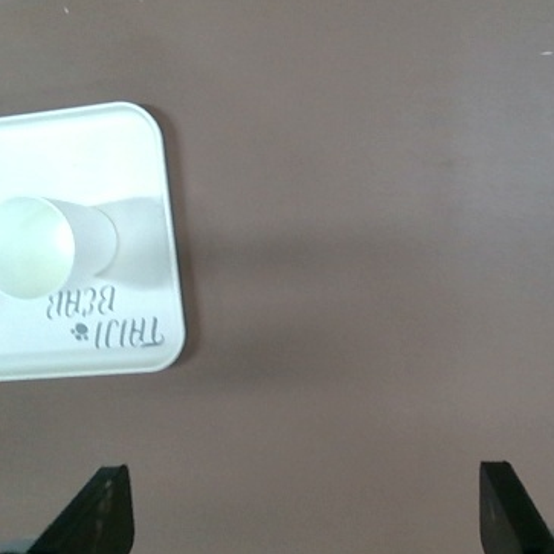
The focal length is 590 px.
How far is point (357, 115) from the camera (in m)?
0.46
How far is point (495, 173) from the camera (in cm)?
44.9
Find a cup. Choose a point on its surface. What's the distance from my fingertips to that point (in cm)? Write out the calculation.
Where the fingertips would meet: pixel (305, 472), depth: about 16.4 cm
Cup: pixel (23, 246), depth: about 45.3 cm
Ahead = object depth - fingertip depth = 45.3 - 16.4 = 28.9 cm
Right of the fingertips: about -23.7 cm
Down from the fingertips: about -6.8 cm
Total distance = sqrt(ahead^2 + right^2 + down^2) = sqrt(28.9^2 + (-23.7)^2 + (-6.8)^2) = 38.0 cm
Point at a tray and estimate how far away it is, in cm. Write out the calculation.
Pixel: (81, 142)
Opposite edges: (4, 117), (21, 379)
Apparent size = sqrt((21 - 4)^2 + (379 - 117)^2) = 263 px
True size: about 22.5 cm
Depth = focal length * true size / apparent size = 590 * 22.5 / 263 = 50.5 cm
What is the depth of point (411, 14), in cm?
44.7
